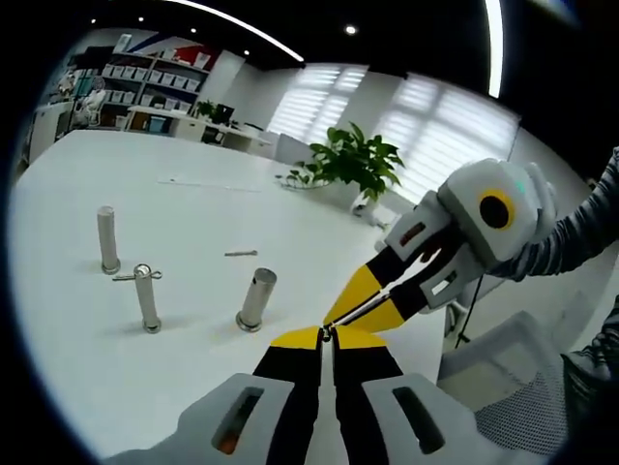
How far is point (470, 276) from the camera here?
126 mm

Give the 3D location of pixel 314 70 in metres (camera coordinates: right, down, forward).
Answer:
(-0.159, -3.388, 3.156)

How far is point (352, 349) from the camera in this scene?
0.259 feet

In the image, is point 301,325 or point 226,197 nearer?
point 301,325

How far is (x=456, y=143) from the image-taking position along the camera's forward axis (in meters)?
1.896

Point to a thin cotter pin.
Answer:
[327, 334]

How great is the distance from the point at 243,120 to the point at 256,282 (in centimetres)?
560.2

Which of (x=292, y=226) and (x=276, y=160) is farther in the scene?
(x=276, y=160)

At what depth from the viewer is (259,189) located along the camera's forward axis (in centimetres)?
56.7

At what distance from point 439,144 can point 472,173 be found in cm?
257.9

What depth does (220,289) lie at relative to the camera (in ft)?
0.647

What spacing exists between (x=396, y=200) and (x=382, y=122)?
44.40 inches

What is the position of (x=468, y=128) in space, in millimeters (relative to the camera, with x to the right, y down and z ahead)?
(1789, -1331, 1776)

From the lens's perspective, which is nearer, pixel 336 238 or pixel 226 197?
pixel 226 197

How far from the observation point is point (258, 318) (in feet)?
0.559

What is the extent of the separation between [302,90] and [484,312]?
15.263 ft

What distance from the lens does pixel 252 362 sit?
14.3 centimetres

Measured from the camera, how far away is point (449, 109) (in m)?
1.888
